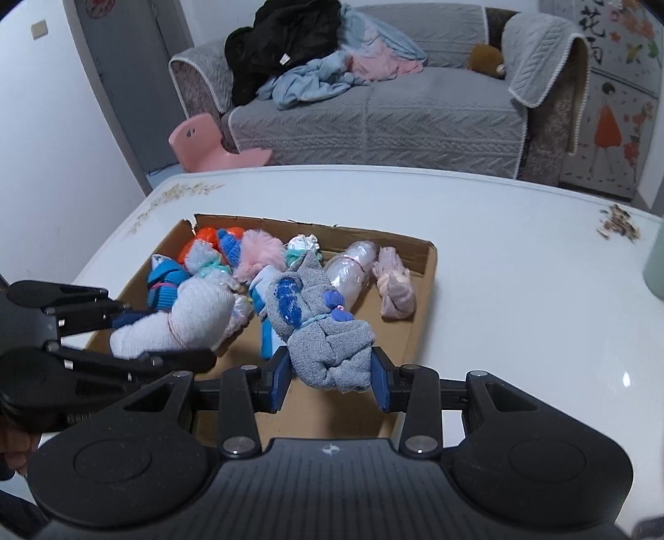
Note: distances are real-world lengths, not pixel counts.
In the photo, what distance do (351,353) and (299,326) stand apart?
0.085ft

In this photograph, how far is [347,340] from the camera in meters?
0.12

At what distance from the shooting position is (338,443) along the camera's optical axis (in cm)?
6.1

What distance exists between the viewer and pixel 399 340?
9.31 inches

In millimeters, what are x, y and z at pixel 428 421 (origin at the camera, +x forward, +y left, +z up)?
(68, -21, -31)

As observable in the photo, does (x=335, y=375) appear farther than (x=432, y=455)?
Yes

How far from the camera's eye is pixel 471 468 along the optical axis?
1.93 inches

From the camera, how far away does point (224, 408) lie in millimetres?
72

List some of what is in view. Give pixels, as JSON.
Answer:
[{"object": "white roll", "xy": [178, 324]}, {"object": "shallow cardboard box", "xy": [427, 266]}, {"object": "grey sofa", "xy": [373, 104]}, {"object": "pink chair", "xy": [207, 141]}]

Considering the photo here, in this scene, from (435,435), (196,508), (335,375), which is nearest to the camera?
(196,508)

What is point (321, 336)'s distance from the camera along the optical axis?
0.12m

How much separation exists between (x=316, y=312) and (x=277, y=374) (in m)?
0.04

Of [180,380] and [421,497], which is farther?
[180,380]

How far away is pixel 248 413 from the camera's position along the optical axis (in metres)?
0.07

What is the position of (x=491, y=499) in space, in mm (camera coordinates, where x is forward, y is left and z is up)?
(40, -26, -37)

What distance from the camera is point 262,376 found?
3.94 inches

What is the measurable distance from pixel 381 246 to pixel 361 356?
0.16m

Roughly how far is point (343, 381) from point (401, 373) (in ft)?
0.09
